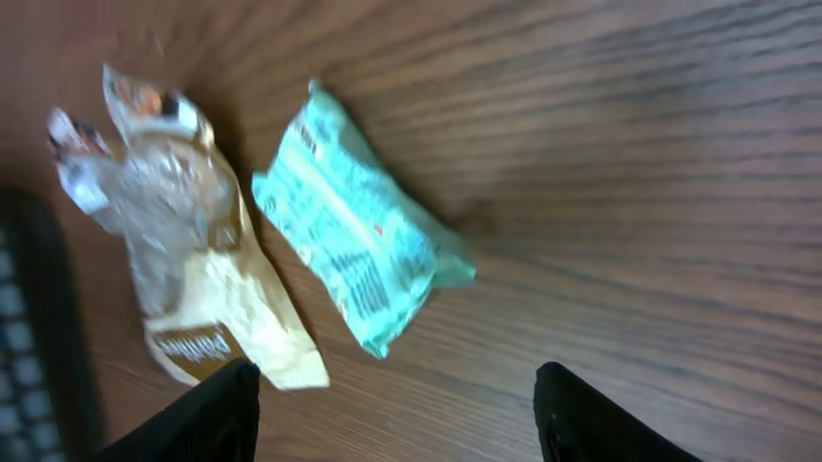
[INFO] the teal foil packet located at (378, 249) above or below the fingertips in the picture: Above.
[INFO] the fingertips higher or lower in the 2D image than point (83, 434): Higher.
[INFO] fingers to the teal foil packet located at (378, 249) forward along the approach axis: 9.7 cm.
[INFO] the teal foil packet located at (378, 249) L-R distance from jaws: Left: 1.4 cm.
